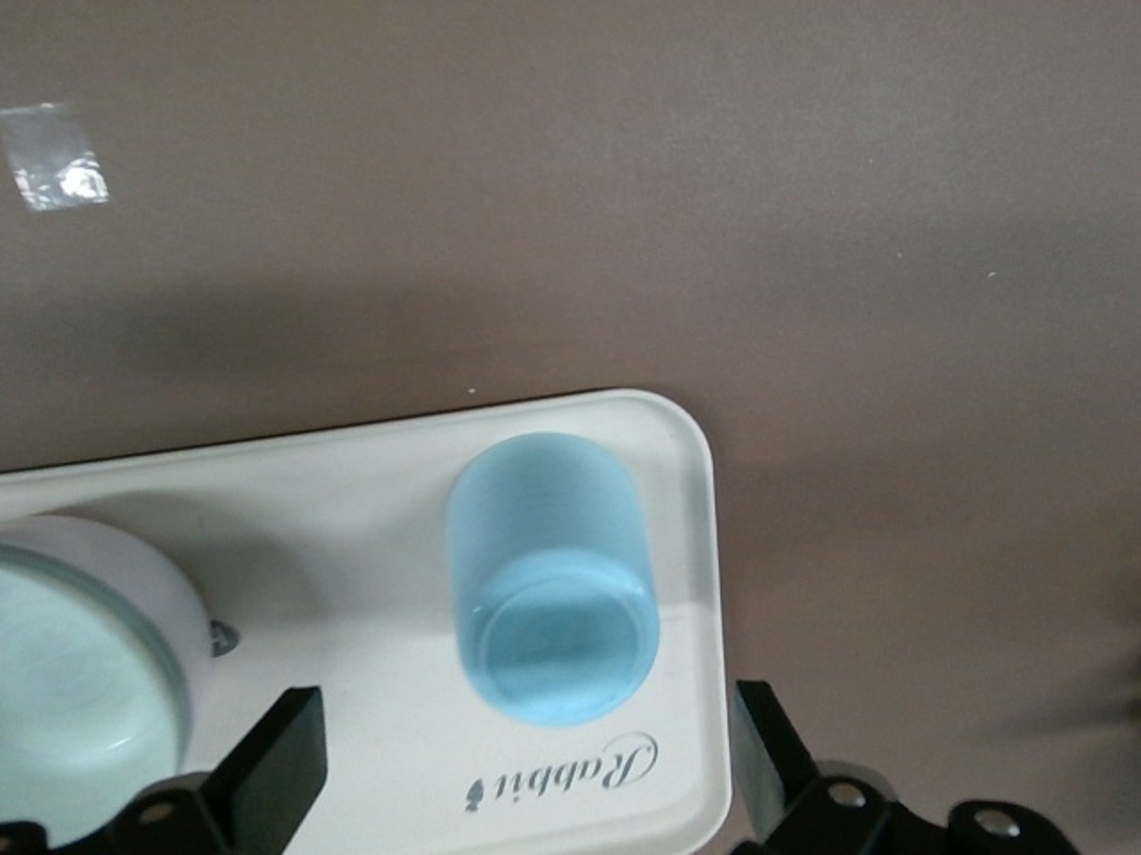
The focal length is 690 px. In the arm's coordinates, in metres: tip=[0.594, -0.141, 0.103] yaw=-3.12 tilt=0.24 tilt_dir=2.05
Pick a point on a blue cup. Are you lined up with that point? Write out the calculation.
Blue cup: at (551, 578)
Where the gripper would land: (528, 645)
Error right in the image ≈ 0.006 m
Error up in the image ≈ 0.018 m
Image right, in the arm's axes = (cos(yaw), sin(yaw)) = (cos(-3.12), sin(-3.12)) = (-1.000, -0.022)
Image up, in the arm's axes = (-sin(yaw), cos(yaw)) = (0.022, -1.000)
Move = error right × image right + error up × image up = 0.006 × (-1.000, -0.022) + 0.018 × (0.022, -1.000) = (-0.006, -0.018) m
Target = tip + move = (0.594, -0.141) + (-0.006, -0.018) = (0.588, -0.159) m
Distance to move = √((-0.006)² + (-0.018)²) = 0.019 m
Lined up (within 0.02 m)? 0.019 < 0.02, so yes
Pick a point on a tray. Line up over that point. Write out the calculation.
Tray: at (355, 517)
Where the gripper would land: (528, 645)
Error right in the image ≈ -0.061 m
Error up in the image ≈ 0.003 m
Image right, in the arm's axes = (cos(yaw), sin(yaw)) = (cos(-3.12), sin(-3.12)) = (-1.000, -0.022)
Image up, in the arm's axes = (-sin(yaw), cos(yaw)) = (0.022, -1.000)
Move = error right × image right + error up × image up = -0.061 × (-1.000, -0.022) + 0.003 × (0.022, -1.000) = (0.061, -0.002) m
Target = tip + move = (0.594, -0.141) + (0.061, -0.002) = (0.655, -0.143) m
Distance to move = √(0.061² + (-0.002)²) = 0.061 m
Lined up to begin with (within 0.02 m)? 0.061 ≥ 0.02, so no
